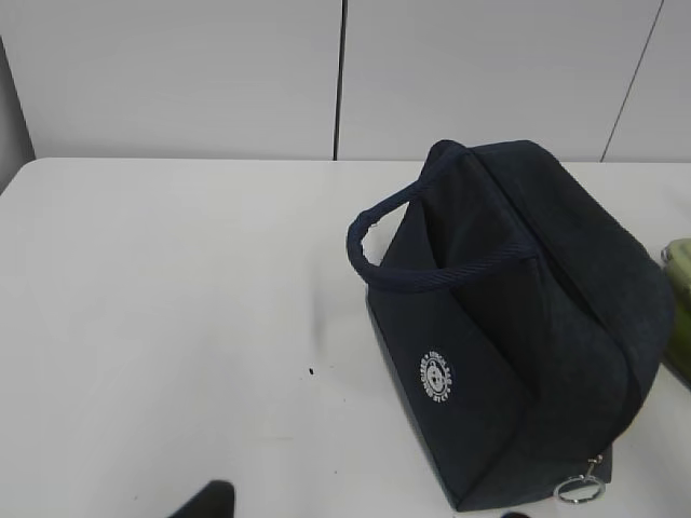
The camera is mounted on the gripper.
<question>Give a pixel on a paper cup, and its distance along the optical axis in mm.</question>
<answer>Can't see any paper cup</answer>
